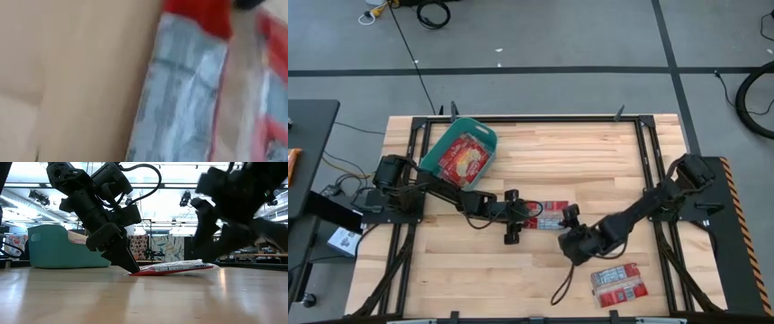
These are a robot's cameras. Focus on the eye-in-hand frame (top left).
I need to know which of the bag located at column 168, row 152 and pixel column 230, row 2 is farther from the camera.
pixel column 230, row 2
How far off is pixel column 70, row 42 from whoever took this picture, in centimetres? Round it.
14
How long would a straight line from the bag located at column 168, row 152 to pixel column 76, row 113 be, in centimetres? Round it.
5
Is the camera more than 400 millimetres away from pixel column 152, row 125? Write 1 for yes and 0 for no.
0
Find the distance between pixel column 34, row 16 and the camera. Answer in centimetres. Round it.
13
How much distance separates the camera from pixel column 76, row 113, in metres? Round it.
0.14
